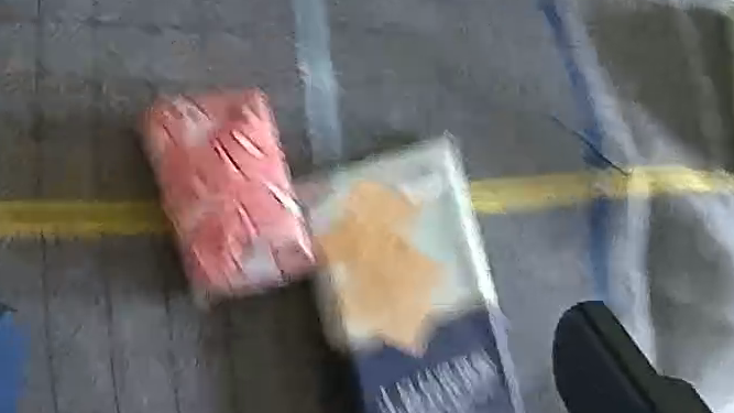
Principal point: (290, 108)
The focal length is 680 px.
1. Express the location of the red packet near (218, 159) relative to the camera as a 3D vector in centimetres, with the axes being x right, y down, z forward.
(-1.8, 1.0, 16.4)
